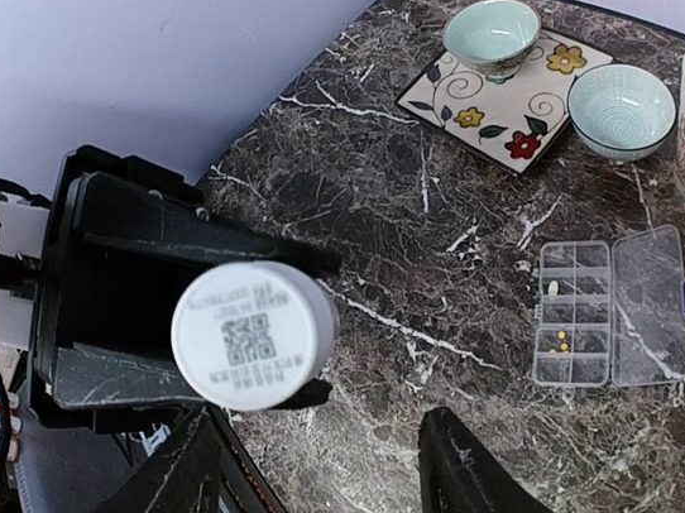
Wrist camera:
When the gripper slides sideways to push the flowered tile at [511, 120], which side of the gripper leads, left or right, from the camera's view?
right

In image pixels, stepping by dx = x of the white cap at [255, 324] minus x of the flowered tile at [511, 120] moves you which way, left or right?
left

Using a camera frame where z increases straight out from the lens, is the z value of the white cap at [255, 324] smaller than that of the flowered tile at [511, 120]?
yes

